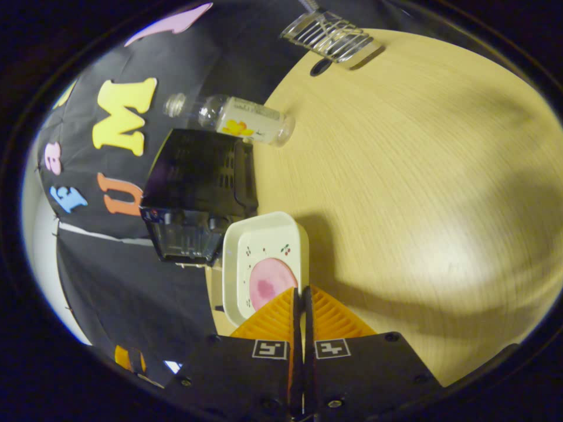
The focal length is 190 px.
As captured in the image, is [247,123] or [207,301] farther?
[207,301]

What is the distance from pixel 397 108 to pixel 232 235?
0.804ft

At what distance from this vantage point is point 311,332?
0.255 ft

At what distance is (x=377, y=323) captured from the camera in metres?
0.10

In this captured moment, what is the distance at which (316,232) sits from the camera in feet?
0.61

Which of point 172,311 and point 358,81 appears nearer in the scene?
point 358,81

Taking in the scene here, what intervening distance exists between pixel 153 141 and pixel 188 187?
0.46 m

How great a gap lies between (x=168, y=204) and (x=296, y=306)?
23.6 centimetres

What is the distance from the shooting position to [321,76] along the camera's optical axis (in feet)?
0.69

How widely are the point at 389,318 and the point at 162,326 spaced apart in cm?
142.7

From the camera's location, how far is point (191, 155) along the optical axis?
31.1cm

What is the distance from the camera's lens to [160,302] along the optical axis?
91.7 centimetres

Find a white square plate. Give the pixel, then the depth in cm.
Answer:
(260,234), 21.3 cm

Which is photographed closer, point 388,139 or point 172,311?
point 388,139

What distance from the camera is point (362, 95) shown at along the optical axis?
144 millimetres

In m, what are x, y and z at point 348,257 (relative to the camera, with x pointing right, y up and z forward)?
(0.055, -0.044, 0.146)

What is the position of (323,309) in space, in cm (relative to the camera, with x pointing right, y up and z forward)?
(2.5, -7.0, 10.1)

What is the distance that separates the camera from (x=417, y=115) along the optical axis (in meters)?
0.10
